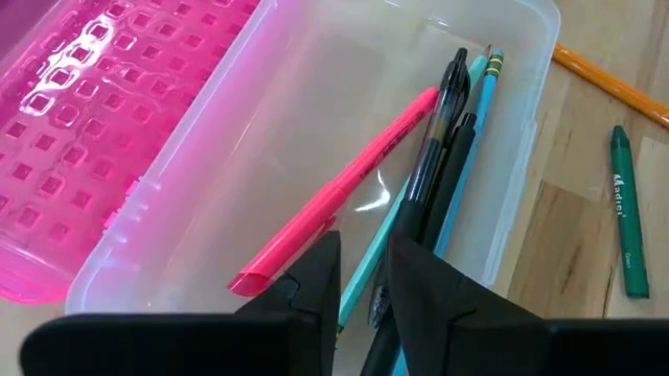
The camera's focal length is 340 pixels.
Prompt: After turning this image 90 degrees to the right, is the light blue pencil @ (475, 136) in the bottom or top half?
Response: bottom

Prompt: From the camera's view, which side of the pink pen @ (346, 188) should I push, right or left, to slide it away from the light blue pencil @ (475, 136)?
Response: right

